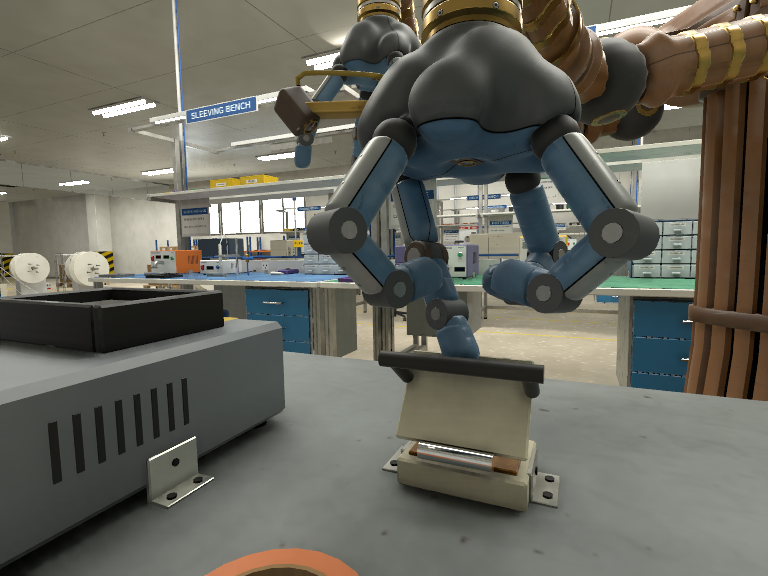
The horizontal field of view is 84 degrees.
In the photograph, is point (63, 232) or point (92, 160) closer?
point (92, 160)

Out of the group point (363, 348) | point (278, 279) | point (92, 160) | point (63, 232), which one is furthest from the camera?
point (63, 232)

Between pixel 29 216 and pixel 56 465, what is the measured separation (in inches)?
892.29

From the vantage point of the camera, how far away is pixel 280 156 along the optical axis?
979.5 centimetres

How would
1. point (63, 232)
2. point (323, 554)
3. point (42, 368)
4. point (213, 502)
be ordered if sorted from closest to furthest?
point (323, 554)
point (42, 368)
point (213, 502)
point (63, 232)

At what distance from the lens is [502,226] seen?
5.524 metres

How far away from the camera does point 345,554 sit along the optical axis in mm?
212

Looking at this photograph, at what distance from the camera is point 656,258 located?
1.919 metres

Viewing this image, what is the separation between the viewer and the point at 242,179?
9.318 ft

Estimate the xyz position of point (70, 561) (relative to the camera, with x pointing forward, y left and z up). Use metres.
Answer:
(0.210, 0.155, -0.135)

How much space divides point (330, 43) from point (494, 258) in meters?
3.443

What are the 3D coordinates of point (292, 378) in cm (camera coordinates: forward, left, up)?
(50.7, 10.9, -10.8)

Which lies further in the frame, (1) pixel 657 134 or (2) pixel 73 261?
(1) pixel 657 134

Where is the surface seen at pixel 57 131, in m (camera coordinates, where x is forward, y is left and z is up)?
(7.780, 5.974, 2.863)

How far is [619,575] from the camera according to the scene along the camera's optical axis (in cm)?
19.6

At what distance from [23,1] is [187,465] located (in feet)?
17.611

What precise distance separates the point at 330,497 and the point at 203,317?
0.543 feet

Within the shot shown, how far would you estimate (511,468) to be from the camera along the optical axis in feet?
0.826

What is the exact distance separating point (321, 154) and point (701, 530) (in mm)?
10422

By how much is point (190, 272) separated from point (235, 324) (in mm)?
2913

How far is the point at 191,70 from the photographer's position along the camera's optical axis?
5269 mm

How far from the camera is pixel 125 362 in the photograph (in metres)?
0.246

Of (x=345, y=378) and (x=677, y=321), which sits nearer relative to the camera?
(x=345, y=378)
